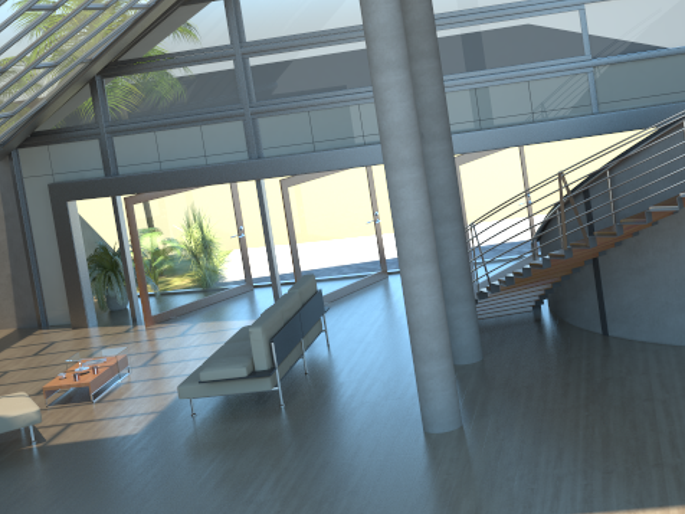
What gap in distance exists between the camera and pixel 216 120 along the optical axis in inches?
743

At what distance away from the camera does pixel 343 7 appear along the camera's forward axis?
18013mm

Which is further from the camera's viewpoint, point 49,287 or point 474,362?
point 49,287

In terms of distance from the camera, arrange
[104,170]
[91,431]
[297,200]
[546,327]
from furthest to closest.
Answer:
1. [104,170]
2. [297,200]
3. [546,327]
4. [91,431]

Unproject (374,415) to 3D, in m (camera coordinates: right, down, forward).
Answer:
(0.34, 1.60, 13.17)

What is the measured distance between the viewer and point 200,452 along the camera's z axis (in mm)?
12887

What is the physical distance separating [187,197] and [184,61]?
90.8 inches

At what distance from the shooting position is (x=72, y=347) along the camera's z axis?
18.8m

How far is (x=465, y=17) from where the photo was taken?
57.9 feet

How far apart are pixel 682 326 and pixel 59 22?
317 inches

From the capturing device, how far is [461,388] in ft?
44.7

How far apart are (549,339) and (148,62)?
25.1 feet

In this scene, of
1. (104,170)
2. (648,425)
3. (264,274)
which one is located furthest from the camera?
(264,274)

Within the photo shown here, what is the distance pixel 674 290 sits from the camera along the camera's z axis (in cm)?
1370

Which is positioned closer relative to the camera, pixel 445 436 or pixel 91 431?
pixel 445 436

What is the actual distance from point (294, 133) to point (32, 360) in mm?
4873

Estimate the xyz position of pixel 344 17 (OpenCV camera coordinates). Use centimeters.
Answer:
(3, -341, 1804)

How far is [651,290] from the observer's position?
13.9 metres

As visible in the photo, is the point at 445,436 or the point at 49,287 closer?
the point at 445,436

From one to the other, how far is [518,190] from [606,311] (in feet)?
16.2

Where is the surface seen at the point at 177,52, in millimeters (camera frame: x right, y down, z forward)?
(-2437, -3022, 18838)

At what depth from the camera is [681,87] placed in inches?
690

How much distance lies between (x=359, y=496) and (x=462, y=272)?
4.01m
